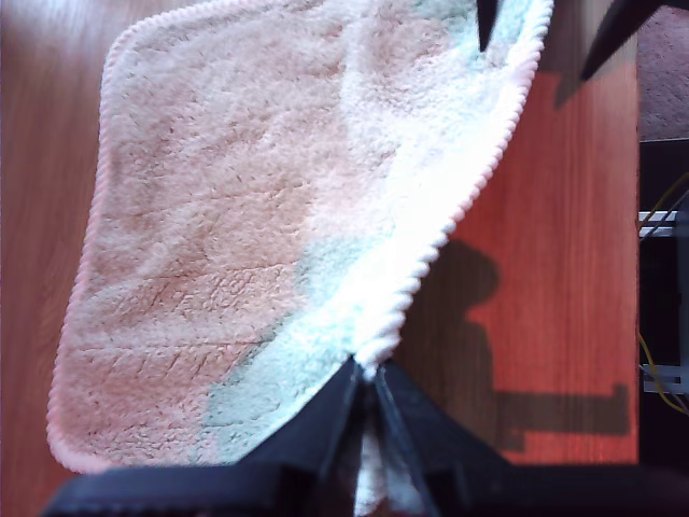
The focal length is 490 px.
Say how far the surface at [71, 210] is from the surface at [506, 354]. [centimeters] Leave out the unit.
27.6
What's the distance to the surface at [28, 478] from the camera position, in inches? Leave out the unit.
11.3
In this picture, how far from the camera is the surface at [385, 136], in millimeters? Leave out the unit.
247
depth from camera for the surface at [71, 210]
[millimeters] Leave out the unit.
313
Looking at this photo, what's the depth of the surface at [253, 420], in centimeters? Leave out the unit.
23.5
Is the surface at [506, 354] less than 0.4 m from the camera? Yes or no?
Yes
